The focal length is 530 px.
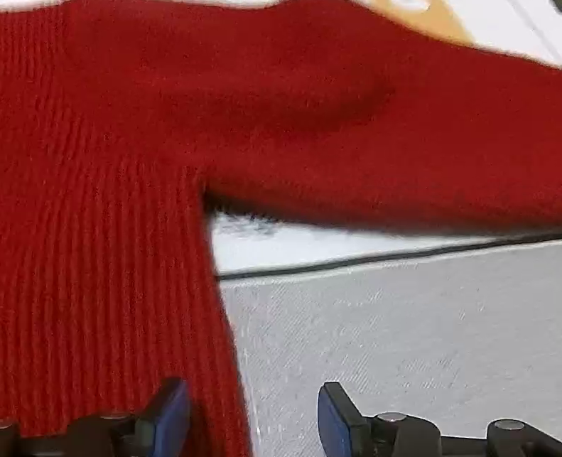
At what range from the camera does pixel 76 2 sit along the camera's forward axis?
307 millimetres

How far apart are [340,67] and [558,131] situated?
0.131 meters

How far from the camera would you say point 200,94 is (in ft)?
0.863

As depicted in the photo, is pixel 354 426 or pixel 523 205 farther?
pixel 523 205

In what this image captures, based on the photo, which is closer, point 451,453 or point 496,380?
point 451,453

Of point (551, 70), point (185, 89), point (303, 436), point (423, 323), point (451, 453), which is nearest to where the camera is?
point (451, 453)

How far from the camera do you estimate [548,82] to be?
30.5 cm

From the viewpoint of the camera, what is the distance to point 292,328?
0.213m

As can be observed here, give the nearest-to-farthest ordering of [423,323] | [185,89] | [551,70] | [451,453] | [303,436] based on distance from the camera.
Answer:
[451,453], [303,436], [423,323], [185,89], [551,70]

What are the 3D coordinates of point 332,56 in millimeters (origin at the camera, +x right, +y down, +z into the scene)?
(29, -96, 286)

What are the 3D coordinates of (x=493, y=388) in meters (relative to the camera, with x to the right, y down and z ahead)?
(0.089, 0.065, 0.202)

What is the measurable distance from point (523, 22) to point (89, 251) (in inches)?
13.83

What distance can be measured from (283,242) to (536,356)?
12.5cm

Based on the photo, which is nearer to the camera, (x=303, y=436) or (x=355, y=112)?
(x=303, y=436)

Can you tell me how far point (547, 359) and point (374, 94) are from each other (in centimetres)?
15.9

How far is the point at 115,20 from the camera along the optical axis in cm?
29.7

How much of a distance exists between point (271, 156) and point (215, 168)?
27 mm

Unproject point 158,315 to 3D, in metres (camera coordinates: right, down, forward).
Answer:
(-0.046, 0.032, 0.194)

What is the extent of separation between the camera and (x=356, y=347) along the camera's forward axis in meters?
0.209

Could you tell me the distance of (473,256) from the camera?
0.778ft

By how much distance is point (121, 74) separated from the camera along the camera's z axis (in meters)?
0.272

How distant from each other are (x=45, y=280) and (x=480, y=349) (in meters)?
0.182

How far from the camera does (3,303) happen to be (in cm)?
18.7
